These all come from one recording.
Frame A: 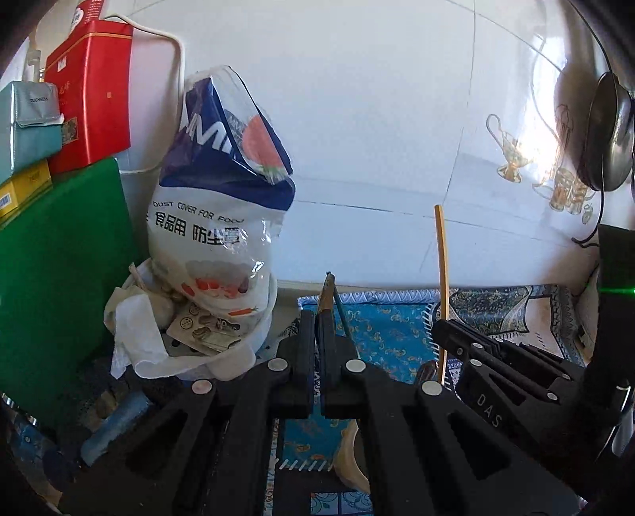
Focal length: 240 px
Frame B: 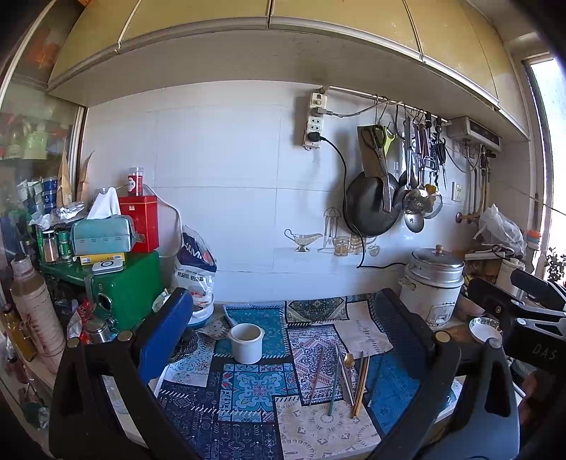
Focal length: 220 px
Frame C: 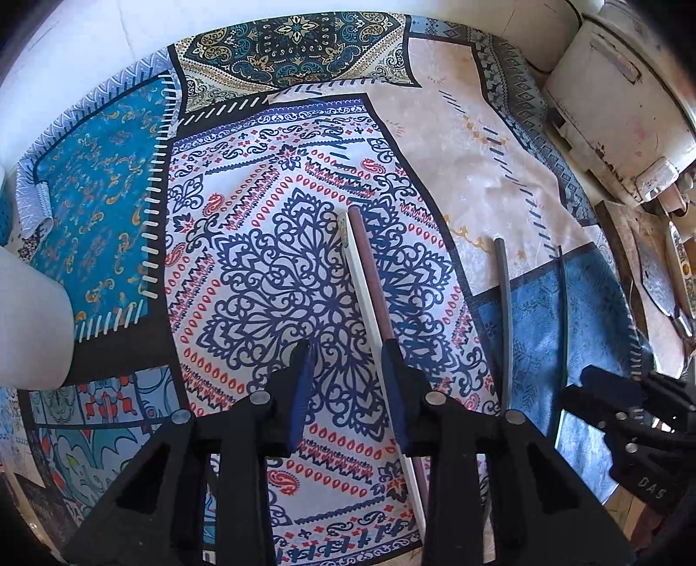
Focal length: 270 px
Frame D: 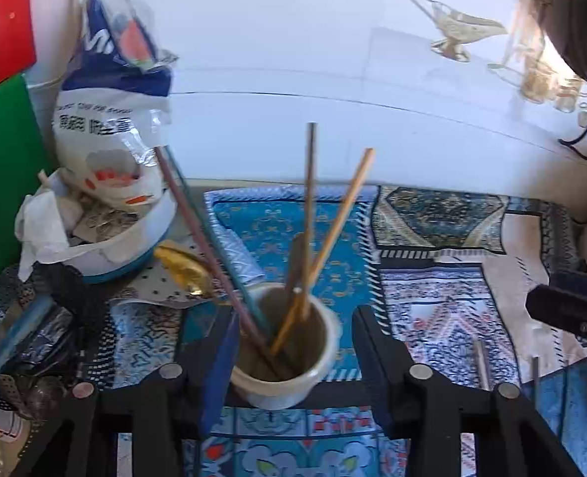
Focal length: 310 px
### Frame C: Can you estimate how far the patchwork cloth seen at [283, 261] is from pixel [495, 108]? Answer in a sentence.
The straight-line distance between pixel [495, 108] and the patchwork cloth seen at [283, 261] is 12.1 in.

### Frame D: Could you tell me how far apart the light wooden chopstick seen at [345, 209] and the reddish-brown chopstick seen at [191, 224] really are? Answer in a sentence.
The segment joining the light wooden chopstick seen at [345, 209] and the reddish-brown chopstick seen at [191, 224] has a length of 4.4 in.

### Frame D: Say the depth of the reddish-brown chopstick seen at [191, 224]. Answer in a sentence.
The range from the camera to the reddish-brown chopstick seen at [191, 224] is 8.2 in.

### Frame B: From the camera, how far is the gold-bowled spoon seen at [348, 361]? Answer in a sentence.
Relative to the camera, the gold-bowled spoon seen at [348, 361] sits at a depth of 20.6 in.

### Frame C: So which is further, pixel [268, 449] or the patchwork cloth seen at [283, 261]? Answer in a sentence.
Given pixel [268, 449] and the patchwork cloth seen at [283, 261], the farther one from the lens is the patchwork cloth seen at [283, 261].

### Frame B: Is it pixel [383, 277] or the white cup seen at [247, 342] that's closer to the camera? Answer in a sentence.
In the depth comparison of pixel [383, 277] and the white cup seen at [247, 342], the closer one is the white cup seen at [247, 342].

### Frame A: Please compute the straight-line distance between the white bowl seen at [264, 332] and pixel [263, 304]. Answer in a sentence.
The white bowl seen at [264, 332] and pixel [263, 304] sit about 1.4 in from each other.

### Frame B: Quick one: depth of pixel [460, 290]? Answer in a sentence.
The camera depth at pixel [460, 290] is 26.0 in.

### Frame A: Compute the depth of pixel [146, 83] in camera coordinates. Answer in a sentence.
The z-distance from the camera to pixel [146, 83] is 7.5 in.

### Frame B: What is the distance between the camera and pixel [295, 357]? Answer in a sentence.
The camera is separated from pixel [295, 357] by 22.0 in.

